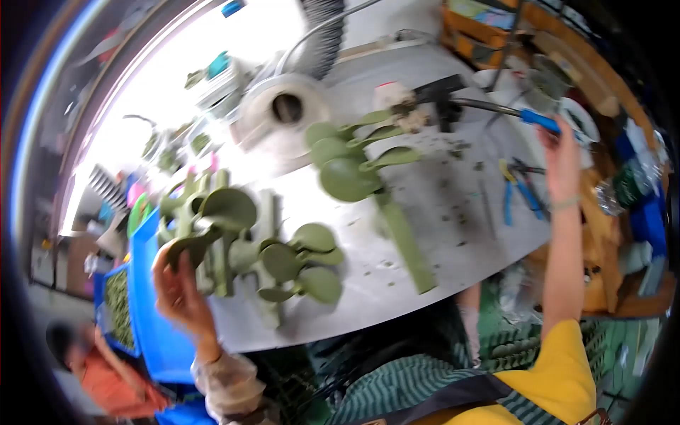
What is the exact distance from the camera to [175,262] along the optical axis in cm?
19.4

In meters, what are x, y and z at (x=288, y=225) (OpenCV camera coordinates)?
(-0.140, 0.006, 0.480)

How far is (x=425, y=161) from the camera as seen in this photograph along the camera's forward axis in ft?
1.499

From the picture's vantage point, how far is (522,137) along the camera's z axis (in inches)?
16.61

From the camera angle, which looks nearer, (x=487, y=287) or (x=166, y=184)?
(x=166, y=184)

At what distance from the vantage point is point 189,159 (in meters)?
0.632

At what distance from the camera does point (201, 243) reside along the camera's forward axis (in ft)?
0.754

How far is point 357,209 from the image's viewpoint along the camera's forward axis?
1.526 ft

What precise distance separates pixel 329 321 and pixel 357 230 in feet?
0.630

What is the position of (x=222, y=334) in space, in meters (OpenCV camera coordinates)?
(-0.311, 0.271, 0.412)

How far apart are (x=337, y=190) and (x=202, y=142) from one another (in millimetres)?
667

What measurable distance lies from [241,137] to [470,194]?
60.4 cm

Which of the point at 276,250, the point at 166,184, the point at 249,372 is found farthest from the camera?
the point at 166,184

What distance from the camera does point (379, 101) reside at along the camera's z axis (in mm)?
514

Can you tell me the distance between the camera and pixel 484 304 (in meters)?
0.946

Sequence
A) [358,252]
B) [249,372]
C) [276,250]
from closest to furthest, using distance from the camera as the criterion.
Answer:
1. [249,372]
2. [276,250]
3. [358,252]

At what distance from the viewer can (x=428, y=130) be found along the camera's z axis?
1.572 feet

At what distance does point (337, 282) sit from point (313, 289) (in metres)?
0.048

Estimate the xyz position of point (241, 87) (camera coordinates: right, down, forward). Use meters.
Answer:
(-0.404, -0.501, 0.617)

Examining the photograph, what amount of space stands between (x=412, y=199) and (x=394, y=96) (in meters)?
0.302

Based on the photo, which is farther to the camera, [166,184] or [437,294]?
[166,184]

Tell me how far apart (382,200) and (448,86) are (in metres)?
0.338
